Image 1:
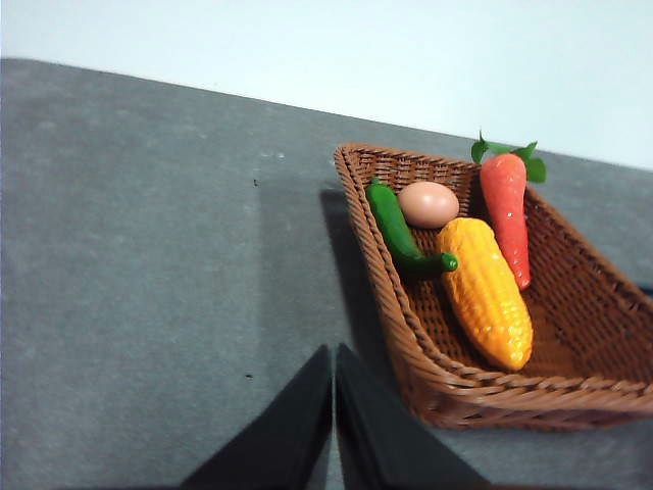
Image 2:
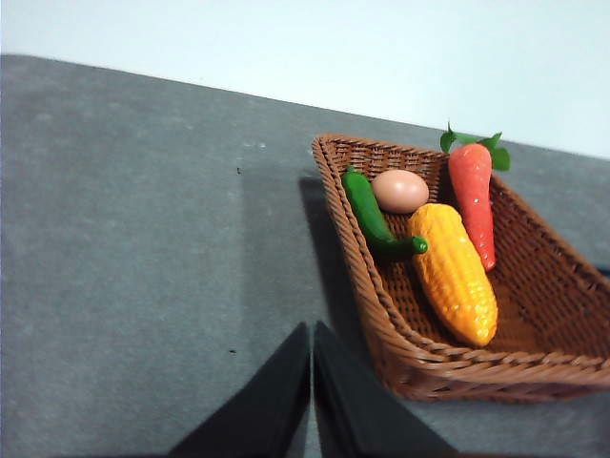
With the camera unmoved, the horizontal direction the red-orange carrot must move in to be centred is left.
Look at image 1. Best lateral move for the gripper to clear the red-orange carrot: left.
